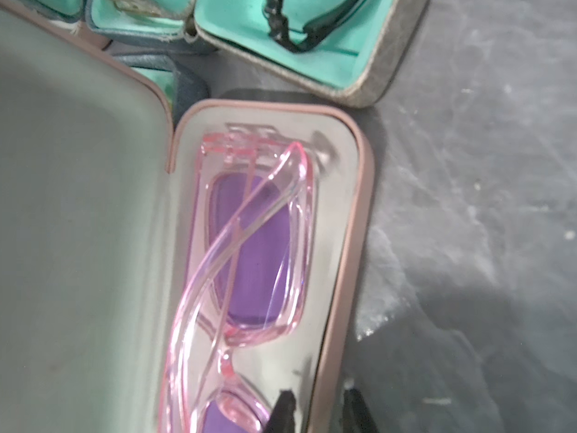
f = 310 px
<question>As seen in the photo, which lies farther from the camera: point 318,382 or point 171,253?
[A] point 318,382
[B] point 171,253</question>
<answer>[B] point 171,253</answer>
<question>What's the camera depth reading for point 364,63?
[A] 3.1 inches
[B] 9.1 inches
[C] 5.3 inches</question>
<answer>[A] 3.1 inches</answer>
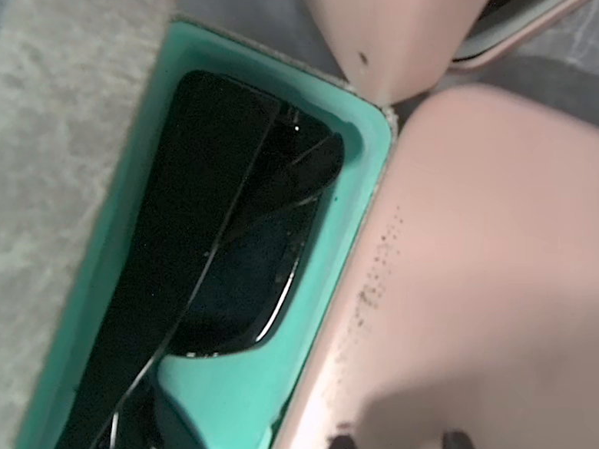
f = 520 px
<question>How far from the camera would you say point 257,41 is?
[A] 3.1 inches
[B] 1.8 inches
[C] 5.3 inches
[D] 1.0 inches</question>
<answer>[C] 5.3 inches</answer>
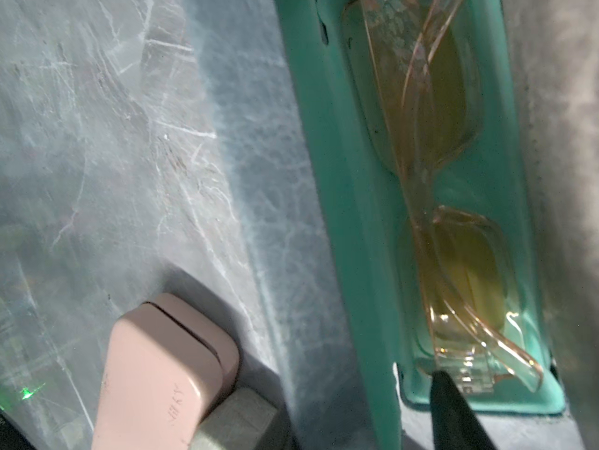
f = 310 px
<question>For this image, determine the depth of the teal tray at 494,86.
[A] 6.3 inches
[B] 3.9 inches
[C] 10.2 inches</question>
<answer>[B] 3.9 inches</answer>
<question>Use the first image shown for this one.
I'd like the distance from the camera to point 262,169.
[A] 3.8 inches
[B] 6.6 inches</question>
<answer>[A] 3.8 inches</answer>
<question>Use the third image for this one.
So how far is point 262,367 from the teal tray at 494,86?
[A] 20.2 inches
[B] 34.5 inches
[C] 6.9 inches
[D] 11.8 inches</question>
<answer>[C] 6.9 inches</answer>
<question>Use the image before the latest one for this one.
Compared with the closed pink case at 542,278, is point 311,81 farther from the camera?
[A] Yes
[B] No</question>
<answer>[A] Yes</answer>
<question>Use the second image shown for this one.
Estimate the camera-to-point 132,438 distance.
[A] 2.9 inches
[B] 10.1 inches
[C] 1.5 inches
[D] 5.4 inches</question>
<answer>[D] 5.4 inches</answer>
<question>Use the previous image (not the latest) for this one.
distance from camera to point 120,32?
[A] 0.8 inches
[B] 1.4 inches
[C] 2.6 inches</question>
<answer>[C] 2.6 inches</answer>
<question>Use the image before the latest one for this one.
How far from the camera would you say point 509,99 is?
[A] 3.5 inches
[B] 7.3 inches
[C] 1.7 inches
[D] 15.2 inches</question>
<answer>[A] 3.5 inches</answer>
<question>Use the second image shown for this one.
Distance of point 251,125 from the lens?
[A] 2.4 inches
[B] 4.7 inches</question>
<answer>[B] 4.7 inches</answer>
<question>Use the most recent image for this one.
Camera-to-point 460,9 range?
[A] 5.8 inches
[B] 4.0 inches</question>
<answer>[B] 4.0 inches</answer>
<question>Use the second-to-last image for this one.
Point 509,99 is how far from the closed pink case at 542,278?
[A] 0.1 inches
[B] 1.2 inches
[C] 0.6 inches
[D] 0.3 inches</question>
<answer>[B] 1.2 inches</answer>
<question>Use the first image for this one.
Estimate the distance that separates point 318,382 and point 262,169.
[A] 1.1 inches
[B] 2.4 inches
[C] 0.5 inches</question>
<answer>[B] 2.4 inches</answer>
